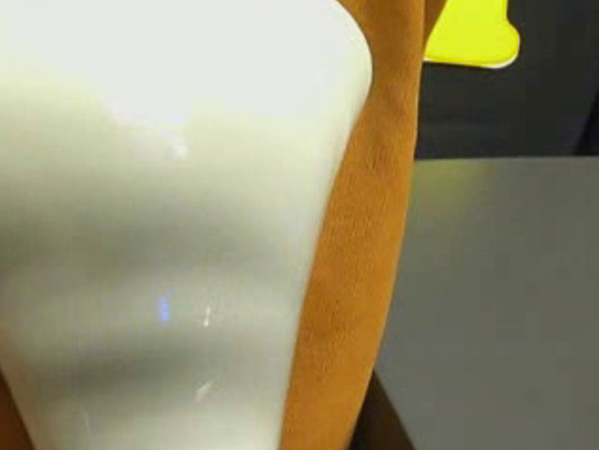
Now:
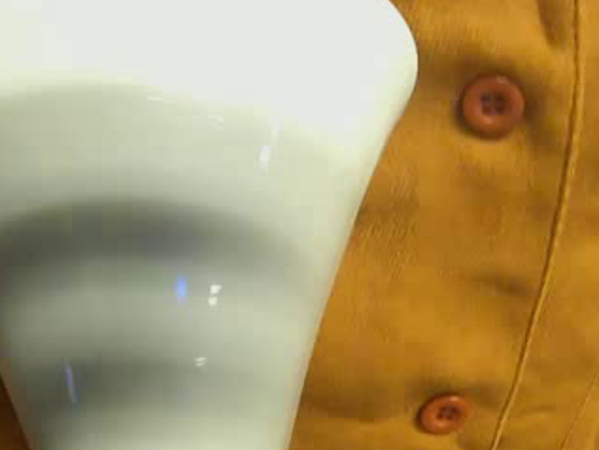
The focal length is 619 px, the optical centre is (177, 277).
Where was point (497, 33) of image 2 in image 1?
out of view
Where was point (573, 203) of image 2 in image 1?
out of view
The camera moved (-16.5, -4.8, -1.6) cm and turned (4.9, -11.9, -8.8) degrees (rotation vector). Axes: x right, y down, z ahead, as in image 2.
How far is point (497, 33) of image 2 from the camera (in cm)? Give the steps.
In image 1: out of view, so can't triangulate
Depth ≈ 10.5 cm
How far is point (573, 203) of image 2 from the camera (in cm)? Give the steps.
In image 1: out of view, so can't triangulate
Depth ≈ 12.5 cm
